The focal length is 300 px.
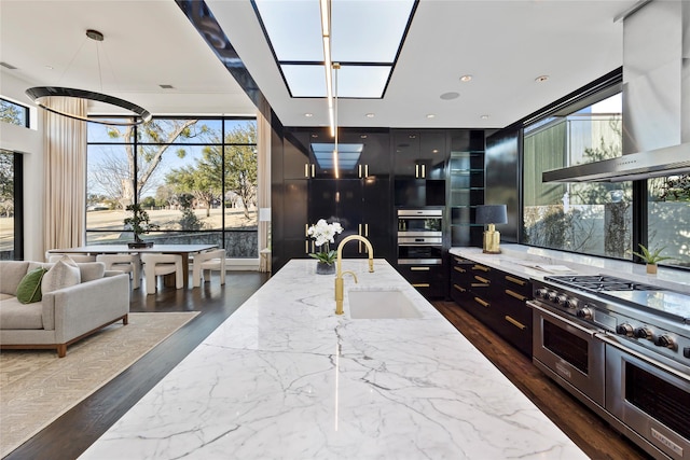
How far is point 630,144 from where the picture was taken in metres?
2.02

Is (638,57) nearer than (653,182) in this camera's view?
Yes

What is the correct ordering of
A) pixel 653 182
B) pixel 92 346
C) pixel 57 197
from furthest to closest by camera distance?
1. pixel 57 197
2. pixel 92 346
3. pixel 653 182

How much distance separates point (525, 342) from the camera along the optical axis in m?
2.65

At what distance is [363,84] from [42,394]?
3.70 meters

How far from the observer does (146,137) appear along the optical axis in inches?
272

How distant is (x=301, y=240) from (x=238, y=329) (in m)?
3.47

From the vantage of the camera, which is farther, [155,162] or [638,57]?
[155,162]

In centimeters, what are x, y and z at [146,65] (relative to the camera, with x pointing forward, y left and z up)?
(464, 310, 257)

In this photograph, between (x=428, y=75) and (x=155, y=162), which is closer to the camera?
(x=428, y=75)

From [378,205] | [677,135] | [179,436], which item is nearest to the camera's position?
[179,436]

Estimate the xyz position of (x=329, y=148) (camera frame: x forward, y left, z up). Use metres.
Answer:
(4.66, 0.24, 1.28)

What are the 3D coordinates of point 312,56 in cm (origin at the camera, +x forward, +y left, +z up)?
(252, 28, 147)

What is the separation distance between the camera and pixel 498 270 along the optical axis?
314cm

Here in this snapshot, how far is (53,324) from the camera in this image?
2.70 meters

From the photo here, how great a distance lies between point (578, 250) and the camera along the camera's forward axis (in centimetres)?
326

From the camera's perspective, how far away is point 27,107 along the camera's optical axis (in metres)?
5.93

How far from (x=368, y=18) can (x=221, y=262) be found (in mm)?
4682

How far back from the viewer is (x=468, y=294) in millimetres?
3951

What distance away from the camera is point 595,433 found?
70.0 inches

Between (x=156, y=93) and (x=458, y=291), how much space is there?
6436 millimetres

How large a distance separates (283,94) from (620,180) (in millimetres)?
3208

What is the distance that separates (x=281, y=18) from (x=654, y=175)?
280 centimetres
